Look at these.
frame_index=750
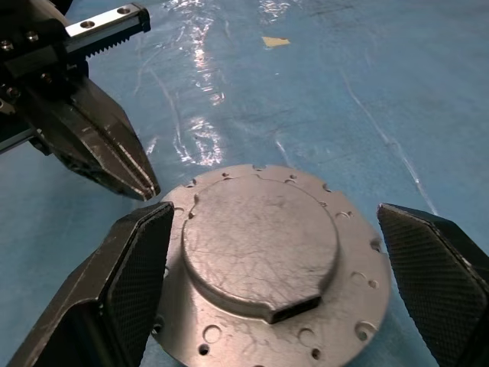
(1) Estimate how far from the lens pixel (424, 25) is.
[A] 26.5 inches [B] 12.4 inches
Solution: [B] 12.4 inches
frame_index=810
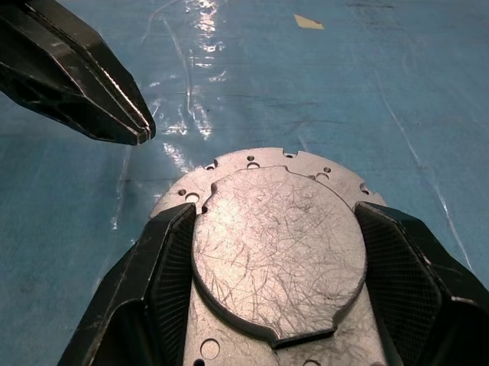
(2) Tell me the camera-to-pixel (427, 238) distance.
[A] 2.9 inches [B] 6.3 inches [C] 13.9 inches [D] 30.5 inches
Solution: [A] 2.9 inches
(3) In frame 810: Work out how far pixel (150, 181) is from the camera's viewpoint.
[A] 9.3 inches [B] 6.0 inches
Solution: [B] 6.0 inches
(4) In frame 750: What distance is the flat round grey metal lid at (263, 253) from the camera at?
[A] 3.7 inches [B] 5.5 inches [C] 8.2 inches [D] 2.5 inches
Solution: [A] 3.7 inches
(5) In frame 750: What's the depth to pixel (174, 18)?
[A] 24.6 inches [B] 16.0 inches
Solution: [B] 16.0 inches
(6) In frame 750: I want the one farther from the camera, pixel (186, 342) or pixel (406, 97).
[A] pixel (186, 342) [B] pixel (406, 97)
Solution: [B] pixel (406, 97)
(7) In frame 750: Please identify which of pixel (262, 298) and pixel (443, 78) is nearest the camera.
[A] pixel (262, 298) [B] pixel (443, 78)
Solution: [A] pixel (262, 298)
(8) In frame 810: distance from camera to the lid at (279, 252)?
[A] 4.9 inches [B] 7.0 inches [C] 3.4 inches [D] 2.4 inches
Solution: [C] 3.4 inches
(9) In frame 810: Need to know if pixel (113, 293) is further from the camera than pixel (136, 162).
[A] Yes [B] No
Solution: [B] No
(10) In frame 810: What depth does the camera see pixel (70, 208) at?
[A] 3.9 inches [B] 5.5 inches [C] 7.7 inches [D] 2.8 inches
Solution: [B] 5.5 inches
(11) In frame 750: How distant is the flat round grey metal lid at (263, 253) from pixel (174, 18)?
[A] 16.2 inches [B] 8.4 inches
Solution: [A] 16.2 inches
